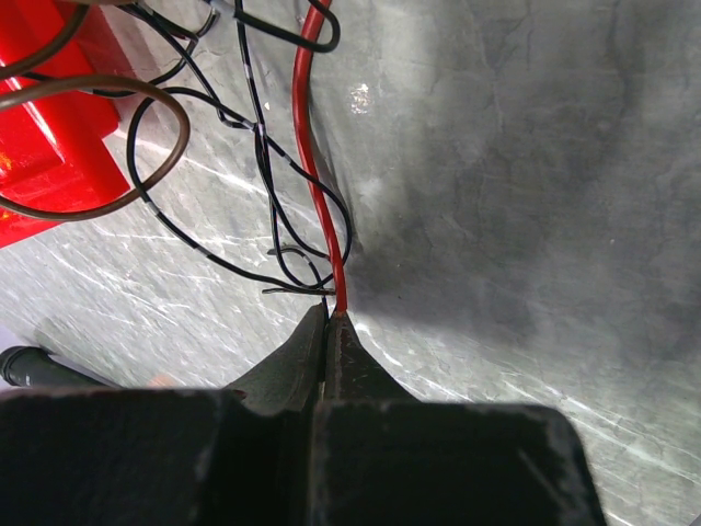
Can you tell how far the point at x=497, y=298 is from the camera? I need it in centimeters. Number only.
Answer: 12.0
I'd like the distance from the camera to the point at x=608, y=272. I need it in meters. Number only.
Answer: 0.098
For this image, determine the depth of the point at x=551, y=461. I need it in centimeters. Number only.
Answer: 3.1
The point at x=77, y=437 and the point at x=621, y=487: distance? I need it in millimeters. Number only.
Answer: 182
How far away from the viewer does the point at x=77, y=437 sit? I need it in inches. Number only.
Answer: 1.3
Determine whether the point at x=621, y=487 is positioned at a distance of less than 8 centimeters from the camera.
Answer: nope
